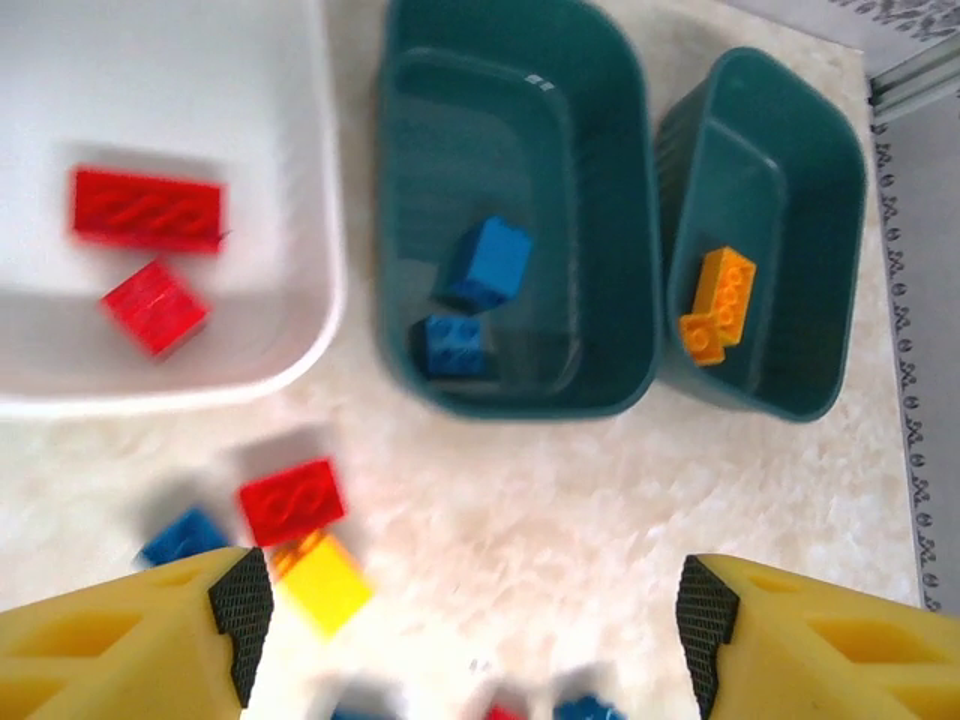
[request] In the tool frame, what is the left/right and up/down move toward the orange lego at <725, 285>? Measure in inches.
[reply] 7.2 in right / 2.5 in down
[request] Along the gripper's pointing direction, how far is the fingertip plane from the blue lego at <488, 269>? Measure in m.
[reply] 0.252 m
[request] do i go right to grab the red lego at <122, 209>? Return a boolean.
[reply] false
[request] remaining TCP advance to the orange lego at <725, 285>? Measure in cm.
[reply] 34.1 cm
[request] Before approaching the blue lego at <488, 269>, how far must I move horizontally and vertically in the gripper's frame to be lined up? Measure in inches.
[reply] 0.3 in right / 1.0 in down
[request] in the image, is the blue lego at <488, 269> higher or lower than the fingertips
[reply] higher
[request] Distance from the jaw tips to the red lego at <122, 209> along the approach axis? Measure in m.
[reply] 0.199 m
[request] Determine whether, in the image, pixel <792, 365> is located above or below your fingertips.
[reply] above
